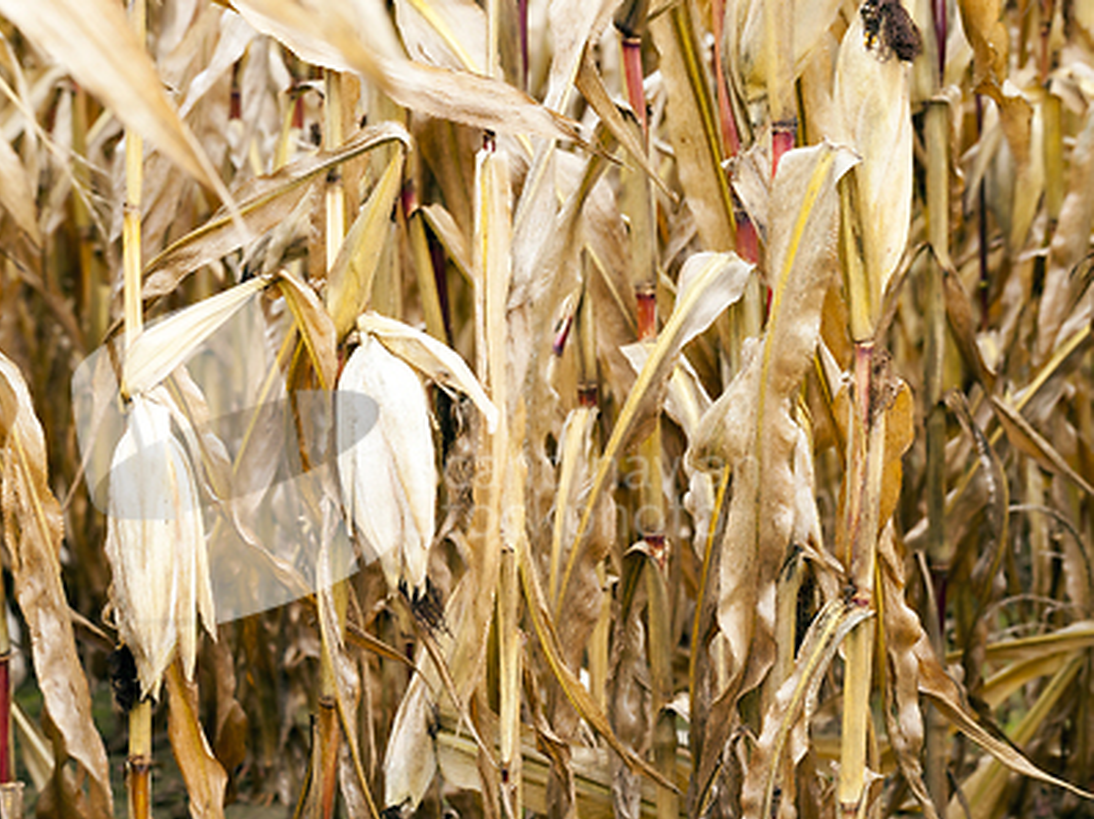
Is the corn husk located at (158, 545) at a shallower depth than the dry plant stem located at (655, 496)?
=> yes
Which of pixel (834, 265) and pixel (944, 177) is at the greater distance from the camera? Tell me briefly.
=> Pixel (944, 177) is more distant.
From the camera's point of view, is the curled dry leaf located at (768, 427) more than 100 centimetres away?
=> yes
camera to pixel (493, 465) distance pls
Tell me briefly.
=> The depth is 145 centimetres.
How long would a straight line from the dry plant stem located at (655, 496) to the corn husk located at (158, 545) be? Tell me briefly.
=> About 61 centimetres, straight-line.
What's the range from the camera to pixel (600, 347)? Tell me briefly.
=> 179 centimetres, roughly.
